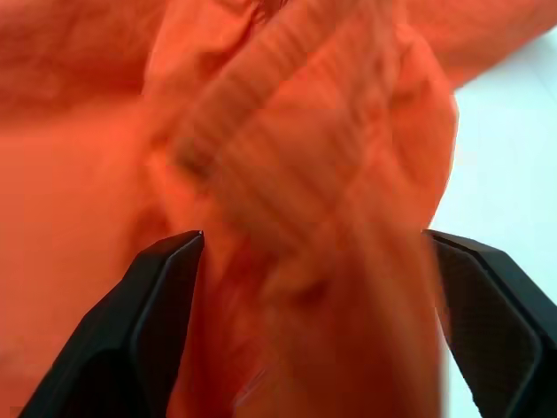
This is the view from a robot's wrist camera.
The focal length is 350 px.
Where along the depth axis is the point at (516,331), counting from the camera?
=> It's 6.3cm away.
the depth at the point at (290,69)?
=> I'd say 8.4cm.
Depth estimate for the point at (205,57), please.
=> Roughly 9.8cm.
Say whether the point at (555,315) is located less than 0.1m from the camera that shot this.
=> Yes.
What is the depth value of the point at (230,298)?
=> Looks like 9.4cm.
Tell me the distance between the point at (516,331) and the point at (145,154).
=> approx 10.4cm
